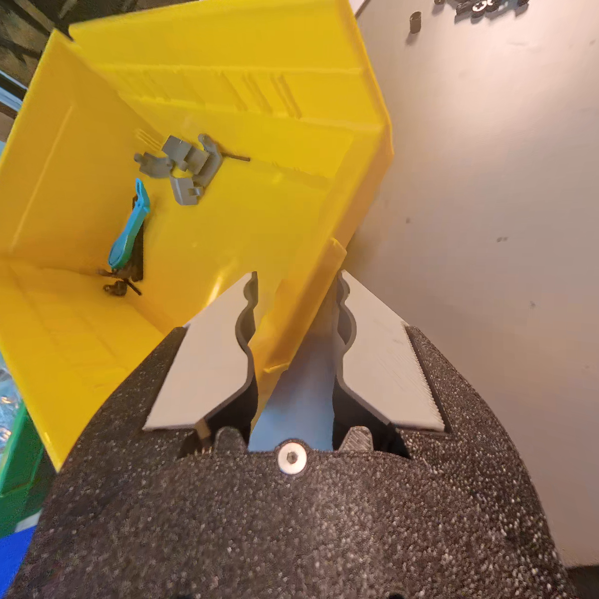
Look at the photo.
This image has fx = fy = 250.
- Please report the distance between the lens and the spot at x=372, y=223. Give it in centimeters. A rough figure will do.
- 17 centimeters
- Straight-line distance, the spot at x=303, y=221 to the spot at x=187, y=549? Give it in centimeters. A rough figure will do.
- 18 centimeters
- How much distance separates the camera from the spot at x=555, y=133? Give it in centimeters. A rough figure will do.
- 14 centimeters
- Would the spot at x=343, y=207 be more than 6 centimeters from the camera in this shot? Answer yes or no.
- yes
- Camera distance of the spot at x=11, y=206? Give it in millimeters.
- 223 millimeters
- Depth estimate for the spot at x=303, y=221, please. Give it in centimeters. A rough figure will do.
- 19 centimeters
